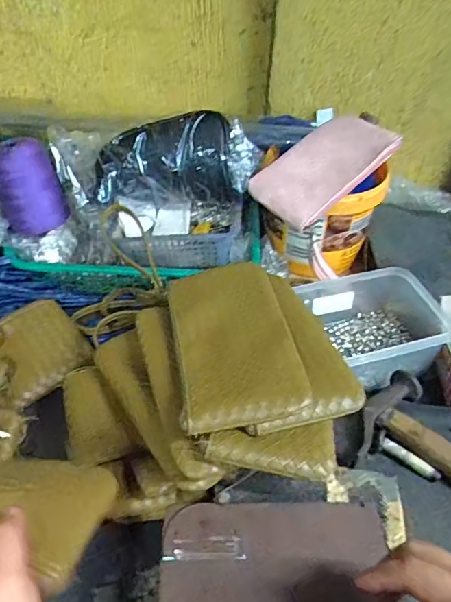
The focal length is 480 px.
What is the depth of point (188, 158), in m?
0.605
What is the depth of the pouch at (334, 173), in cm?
66.2
